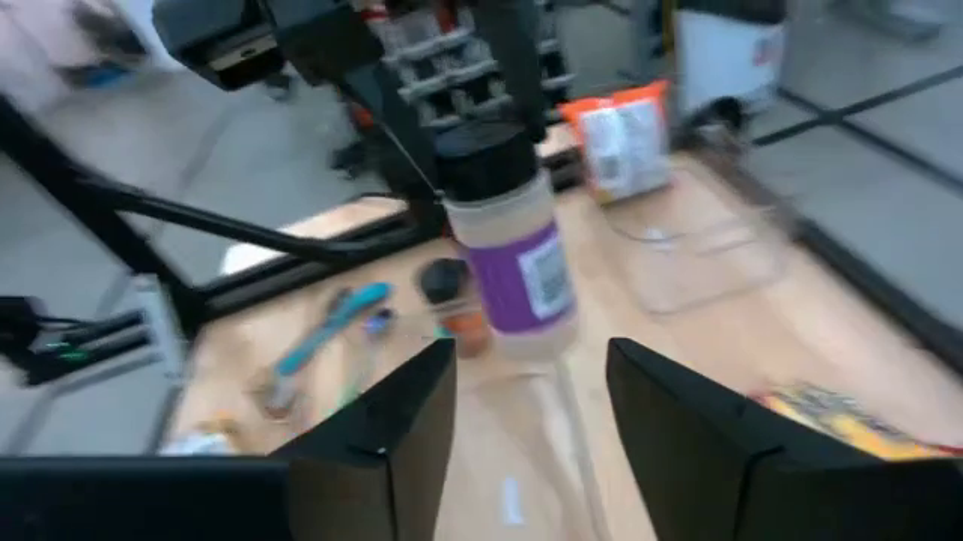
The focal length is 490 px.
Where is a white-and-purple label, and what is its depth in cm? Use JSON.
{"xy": [519, 269], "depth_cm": 20.6}
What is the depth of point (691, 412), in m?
0.070
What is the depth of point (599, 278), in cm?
53.5
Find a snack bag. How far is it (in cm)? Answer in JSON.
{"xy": [617, 122], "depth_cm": 55.2}
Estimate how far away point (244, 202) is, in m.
2.888
